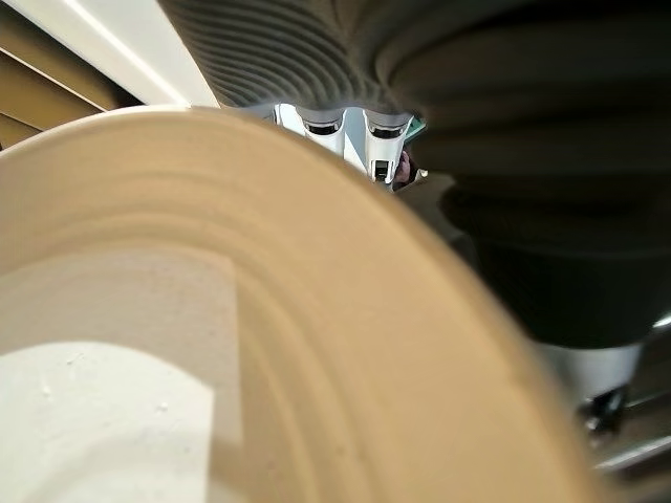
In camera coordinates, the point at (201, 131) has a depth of 9.9 centimeters.
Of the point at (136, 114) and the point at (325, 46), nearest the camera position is the point at (325, 46).
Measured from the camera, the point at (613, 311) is 6.1 centimeters away.
